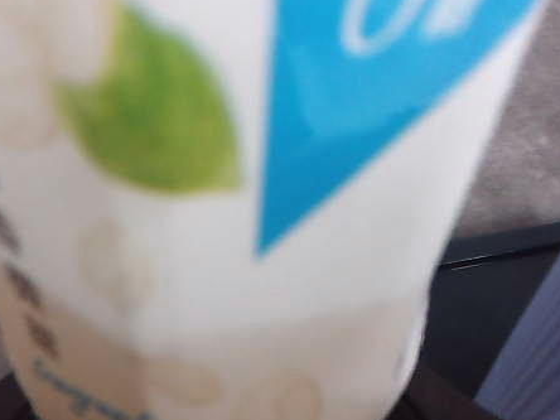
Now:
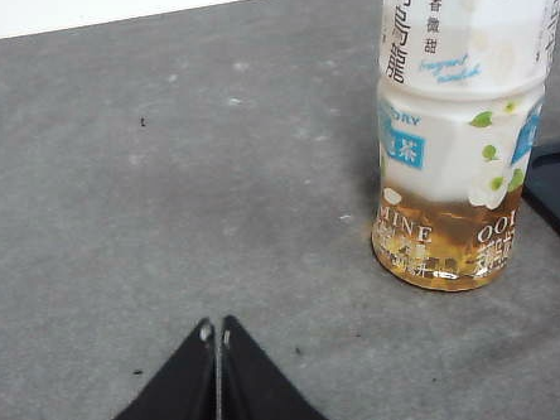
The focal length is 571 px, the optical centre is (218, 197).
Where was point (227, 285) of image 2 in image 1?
out of view
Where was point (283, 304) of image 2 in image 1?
out of view
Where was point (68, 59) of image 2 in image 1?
out of view
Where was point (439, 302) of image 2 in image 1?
out of view
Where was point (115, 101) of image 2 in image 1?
out of view
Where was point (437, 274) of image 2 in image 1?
out of view
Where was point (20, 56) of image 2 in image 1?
out of view
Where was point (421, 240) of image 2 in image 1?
out of view
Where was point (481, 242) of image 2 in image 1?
out of view
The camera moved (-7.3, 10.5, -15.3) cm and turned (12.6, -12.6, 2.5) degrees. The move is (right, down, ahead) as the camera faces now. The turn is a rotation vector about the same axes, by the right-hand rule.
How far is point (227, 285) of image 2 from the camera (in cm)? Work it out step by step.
In image 1: out of view, so can't triangulate
Depth: about 28.9 cm
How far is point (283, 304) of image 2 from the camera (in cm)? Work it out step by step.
In image 1: out of view, so can't triangulate
Depth: about 27.4 cm
